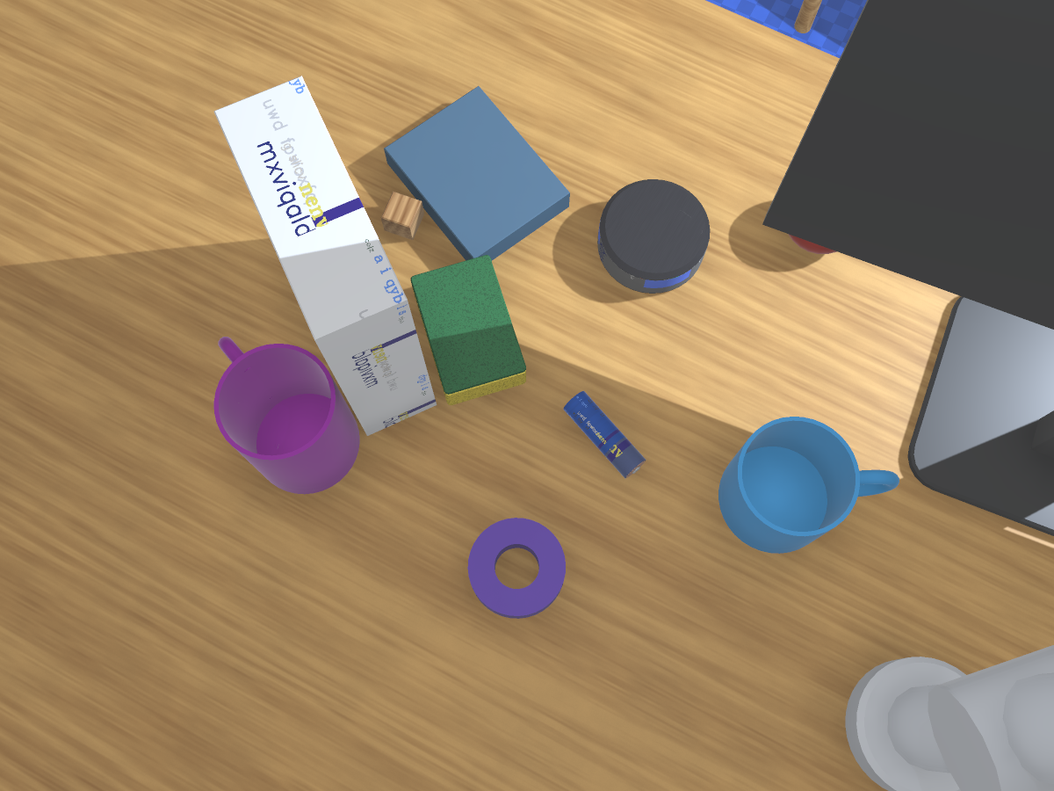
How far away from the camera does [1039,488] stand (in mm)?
804

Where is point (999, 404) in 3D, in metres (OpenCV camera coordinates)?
(0.355, 0.007, 0.823)

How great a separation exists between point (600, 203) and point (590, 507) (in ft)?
0.81

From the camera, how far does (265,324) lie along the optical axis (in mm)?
851

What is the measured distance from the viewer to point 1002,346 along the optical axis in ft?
2.74

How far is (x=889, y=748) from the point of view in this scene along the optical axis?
72.8cm

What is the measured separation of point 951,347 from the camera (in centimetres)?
83.6

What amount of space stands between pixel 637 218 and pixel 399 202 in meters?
0.19

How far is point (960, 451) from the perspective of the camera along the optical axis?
0.81 metres

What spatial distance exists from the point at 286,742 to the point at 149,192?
0.45m

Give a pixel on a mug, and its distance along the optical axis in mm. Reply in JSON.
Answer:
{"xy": [794, 484], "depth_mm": 811}

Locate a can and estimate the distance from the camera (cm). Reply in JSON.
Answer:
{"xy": [653, 235], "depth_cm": 83.5}

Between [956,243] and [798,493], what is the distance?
0.769 ft

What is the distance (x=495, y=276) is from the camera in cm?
82.5

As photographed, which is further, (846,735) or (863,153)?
(846,735)

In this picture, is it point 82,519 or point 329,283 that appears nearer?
point 329,283

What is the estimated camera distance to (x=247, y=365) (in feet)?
2.42

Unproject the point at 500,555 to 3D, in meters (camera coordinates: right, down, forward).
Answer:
(-0.020, 0.116, 0.795)

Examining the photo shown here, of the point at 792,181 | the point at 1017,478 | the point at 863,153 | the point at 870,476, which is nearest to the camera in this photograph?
the point at 863,153
